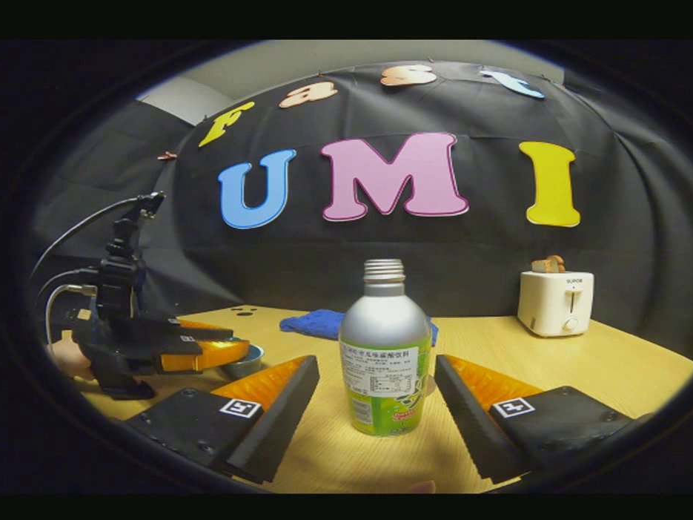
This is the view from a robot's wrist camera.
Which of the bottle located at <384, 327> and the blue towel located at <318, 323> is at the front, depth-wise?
the bottle
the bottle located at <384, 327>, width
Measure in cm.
6.1 cm
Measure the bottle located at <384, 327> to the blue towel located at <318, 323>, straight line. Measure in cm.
37.4 cm
